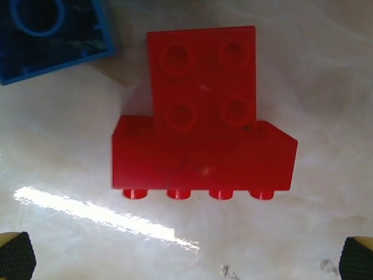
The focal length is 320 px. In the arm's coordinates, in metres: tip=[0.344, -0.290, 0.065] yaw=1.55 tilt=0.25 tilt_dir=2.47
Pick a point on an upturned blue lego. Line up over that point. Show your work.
Upturned blue lego: at (34, 13)
Spot straight below the gripper: (169, 183)
Offset right in the picture ≈ -0.040 m
Offset up in the picture ≈ 0.068 m
Picture right, in the arm's axes = (cos(yaw), sin(yaw)) = (cos(1.55), sin(1.55)) = (0.021, 1.000)
Picture up, in the arm's axes = (-sin(yaw), cos(yaw)) = (-1.000, 0.021)
Move = offset right × picture right + offset up × picture up = -0.040 × (0.021, 1.000) + 0.068 × (-1.000, 0.021) = (-0.069, -0.039) m
Target = tip + move = (0.344, -0.290) + (-0.069, -0.039) = (0.275, -0.329) m
Length of the move = √((-0.069)² + (-0.039)²) = 0.079 m
Already lined up (within 0.02 m)? 0.079 ≥ 0.02, so no
